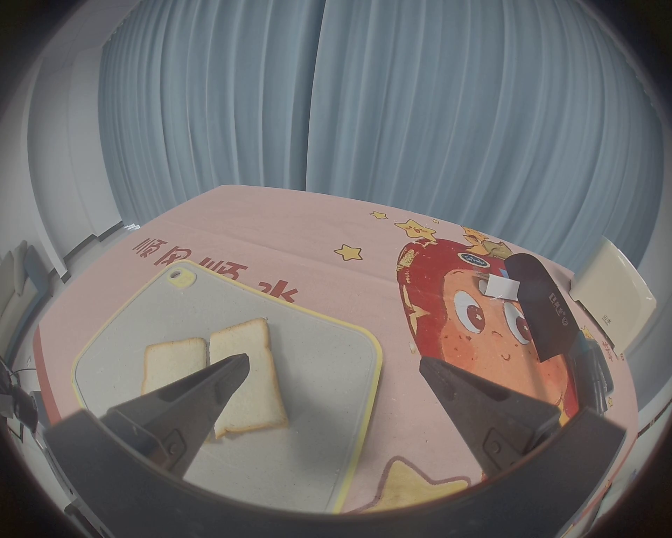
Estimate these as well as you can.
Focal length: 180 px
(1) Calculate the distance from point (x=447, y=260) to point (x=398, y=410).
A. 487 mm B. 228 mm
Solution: B
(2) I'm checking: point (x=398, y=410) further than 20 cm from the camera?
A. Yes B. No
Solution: B
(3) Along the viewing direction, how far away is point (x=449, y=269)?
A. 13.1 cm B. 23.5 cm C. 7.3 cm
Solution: B
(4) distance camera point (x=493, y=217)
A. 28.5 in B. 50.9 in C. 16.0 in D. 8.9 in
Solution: A
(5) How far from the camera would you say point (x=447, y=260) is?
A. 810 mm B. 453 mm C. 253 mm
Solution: C
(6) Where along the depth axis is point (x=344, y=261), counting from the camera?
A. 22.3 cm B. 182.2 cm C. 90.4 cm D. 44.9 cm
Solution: A
